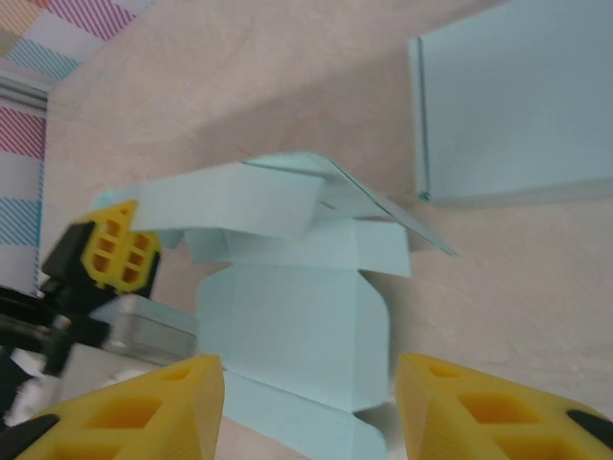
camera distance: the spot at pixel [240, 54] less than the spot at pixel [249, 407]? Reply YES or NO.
NO
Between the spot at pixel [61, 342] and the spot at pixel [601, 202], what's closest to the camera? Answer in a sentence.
Of the spot at pixel [61, 342] and the spot at pixel [601, 202], the one in front from the camera's view is the spot at pixel [61, 342].
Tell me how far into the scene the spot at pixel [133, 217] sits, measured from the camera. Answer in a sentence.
The spot at pixel [133, 217] appears at a camera distance of 9.4 inches.
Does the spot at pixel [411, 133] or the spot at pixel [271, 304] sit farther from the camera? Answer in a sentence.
As for the spot at pixel [411, 133] and the spot at pixel [271, 304], the farther away is the spot at pixel [271, 304].
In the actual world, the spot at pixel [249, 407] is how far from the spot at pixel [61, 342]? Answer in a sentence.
The spot at pixel [61, 342] lies at a distance from the spot at pixel [249, 407] of about 8.4 inches.
